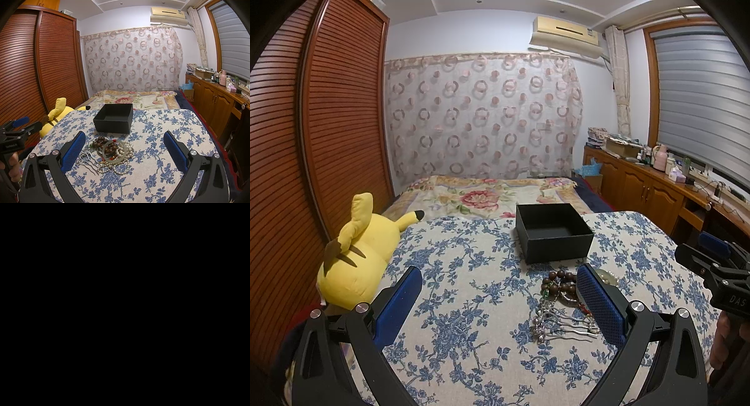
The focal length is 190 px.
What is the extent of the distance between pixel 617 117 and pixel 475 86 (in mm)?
1751

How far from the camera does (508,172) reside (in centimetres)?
227.7

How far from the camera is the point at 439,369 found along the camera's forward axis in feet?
0.551

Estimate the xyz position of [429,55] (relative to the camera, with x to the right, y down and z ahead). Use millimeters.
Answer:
(-798, -1784, 1526)

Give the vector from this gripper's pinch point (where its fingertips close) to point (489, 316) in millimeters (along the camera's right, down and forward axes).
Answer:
(-14, 113, 114)

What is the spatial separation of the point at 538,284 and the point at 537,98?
217.0 cm

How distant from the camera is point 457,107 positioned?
186.7cm

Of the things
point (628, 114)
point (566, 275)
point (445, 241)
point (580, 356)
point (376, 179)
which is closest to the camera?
point (580, 356)

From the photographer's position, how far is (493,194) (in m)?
1.340

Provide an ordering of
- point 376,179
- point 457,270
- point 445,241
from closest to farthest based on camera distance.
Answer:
point 457,270 < point 445,241 < point 376,179

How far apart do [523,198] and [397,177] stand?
170.3cm

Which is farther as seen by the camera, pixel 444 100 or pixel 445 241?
pixel 444 100

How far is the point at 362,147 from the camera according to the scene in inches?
33.34

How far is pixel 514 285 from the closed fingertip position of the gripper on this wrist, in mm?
189

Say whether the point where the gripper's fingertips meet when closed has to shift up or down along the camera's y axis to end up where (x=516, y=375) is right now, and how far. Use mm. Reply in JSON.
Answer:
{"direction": "down", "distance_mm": 158}

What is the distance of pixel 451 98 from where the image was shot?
181.3 centimetres

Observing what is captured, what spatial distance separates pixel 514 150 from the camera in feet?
7.096

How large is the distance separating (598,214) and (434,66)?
221.8 cm

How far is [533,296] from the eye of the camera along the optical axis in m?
0.277

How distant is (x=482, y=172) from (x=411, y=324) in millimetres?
2121

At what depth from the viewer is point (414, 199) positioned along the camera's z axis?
117.0cm

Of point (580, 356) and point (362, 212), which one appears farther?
point (362, 212)

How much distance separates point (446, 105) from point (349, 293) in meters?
2.043

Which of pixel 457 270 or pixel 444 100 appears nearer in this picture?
pixel 457 270

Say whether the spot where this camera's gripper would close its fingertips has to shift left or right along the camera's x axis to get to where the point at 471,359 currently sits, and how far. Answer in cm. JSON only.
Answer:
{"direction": "left", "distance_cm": 3.5}

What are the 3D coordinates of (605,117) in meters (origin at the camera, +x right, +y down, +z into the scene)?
(1.368, -1.240, 2.007)

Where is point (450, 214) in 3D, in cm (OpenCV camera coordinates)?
(-27.9, 1.3, 106.6)
